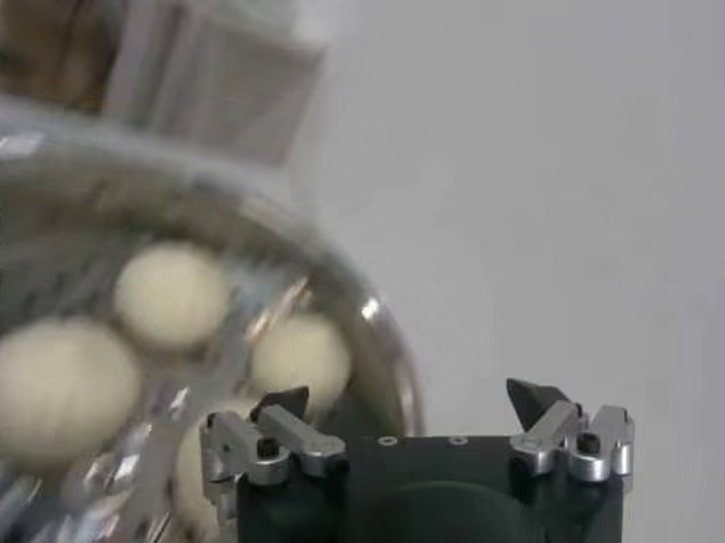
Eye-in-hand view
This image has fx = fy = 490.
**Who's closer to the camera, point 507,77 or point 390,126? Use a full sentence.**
Weighing point 507,77 against point 390,126 for camera distance, the nearer is point 507,77.

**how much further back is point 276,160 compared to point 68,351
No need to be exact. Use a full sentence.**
Behind point 68,351, at a greater camera distance, sits point 276,160, by 27 in.

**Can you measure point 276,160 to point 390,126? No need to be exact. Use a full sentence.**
The direct distance between point 276,160 and point 390,126 works out to 12 in.

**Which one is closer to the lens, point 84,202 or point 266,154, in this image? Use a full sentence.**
Of the two, point 84,202 and point 266,154, the one nearest the camera is point 84,202.

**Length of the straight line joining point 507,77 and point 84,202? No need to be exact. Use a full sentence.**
The estimated distance from point 84,202 to point 507,77 is 18 in.

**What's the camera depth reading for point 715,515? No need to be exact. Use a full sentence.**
Relative to the camera, point 715,515 sits at a depth of 14 in.

